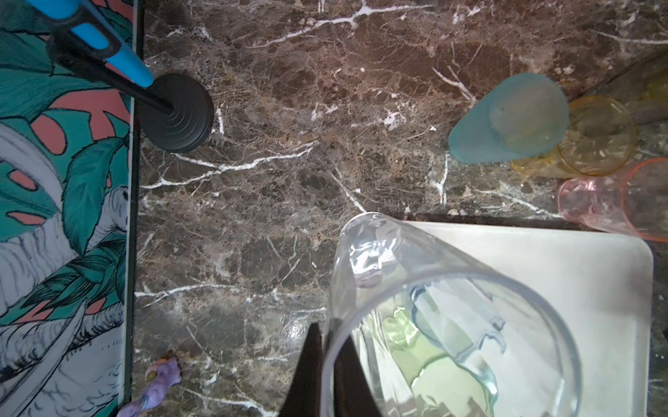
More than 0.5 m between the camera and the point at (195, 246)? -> no
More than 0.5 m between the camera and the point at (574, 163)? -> no
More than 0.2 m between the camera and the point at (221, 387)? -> yes
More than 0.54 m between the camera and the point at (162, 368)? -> no
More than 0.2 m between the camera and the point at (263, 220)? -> yes
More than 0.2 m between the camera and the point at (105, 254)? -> yes
